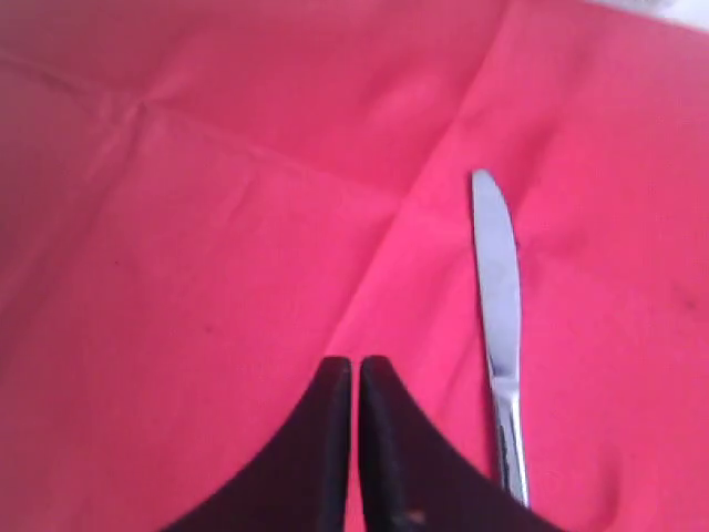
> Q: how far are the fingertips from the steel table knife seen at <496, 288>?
The separation between the fingertips and the steel table knife seen at <496, 288> measures 13.6 cm.
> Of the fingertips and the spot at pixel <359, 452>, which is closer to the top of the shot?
The fingertips are nearer the top of the shot than the spot at pixel <359, 452>.
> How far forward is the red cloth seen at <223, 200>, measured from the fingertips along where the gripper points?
For the fingertips to be even with the red cloth seen at <223, 200>, the arm must advance 16.3 cm.
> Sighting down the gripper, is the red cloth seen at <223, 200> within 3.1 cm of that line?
no
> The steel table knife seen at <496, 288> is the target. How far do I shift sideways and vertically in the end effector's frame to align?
To line the gripper up with the steel table knife seen at <496, 288> in its own frame, it should move 6.5 cm to the right and 3.0 cm down.
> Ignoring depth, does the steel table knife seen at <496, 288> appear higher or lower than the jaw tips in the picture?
In the picture, the steel table knife seen at <496, 288> appears higher than the jaw tips.
